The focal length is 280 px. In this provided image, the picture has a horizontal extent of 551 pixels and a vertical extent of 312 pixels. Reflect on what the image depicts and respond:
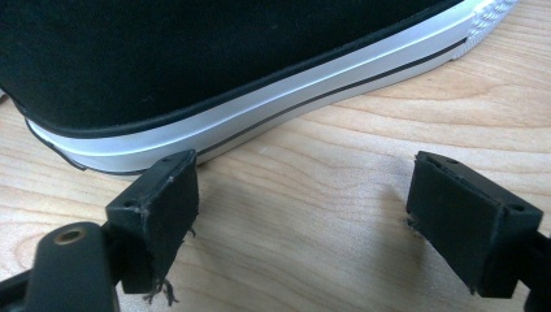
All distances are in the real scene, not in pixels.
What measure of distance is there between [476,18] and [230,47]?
0.100 meters

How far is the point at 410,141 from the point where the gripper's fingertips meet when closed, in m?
0.049

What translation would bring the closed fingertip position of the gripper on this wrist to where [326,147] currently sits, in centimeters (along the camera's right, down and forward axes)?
(1.2, -1.2, 0.2)

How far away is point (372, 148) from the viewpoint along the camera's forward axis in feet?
0.374

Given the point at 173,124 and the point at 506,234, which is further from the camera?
the point at 173,124

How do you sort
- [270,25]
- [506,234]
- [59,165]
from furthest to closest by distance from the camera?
[59,165] → [270,25] → [506,234]

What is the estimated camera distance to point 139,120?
3.23 inches

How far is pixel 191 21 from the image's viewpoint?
0.238ft

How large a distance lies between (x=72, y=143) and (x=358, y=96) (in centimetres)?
10.9

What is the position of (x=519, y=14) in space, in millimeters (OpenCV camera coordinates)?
(132, -76, 152)

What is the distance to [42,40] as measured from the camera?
63 millimetres

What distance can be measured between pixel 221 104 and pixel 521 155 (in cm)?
12.0

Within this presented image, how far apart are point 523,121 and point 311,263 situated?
11.0 centimetres

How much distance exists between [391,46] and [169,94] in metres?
0.081

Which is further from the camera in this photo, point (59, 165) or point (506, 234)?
point (59, 165)

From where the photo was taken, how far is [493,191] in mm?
63

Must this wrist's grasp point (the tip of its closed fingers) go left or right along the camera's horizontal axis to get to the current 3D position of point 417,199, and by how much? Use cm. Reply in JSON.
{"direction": "right", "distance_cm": 3.4}

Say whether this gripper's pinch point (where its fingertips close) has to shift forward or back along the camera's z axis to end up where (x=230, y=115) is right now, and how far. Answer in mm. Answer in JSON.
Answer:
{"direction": "back", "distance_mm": 18}

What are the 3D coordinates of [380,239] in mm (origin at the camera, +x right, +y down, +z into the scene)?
(37, 29, 98)

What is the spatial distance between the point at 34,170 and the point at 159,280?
86 mm

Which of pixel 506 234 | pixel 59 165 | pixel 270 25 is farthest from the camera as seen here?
pixel 59 165

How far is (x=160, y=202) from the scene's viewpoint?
65 millimetres

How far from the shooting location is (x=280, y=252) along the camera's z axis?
0.096m

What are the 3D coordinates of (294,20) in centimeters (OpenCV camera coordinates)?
(0.6, -4.2, 8.6)

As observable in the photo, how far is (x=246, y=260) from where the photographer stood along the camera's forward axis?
9.5cm

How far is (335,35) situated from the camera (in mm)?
95
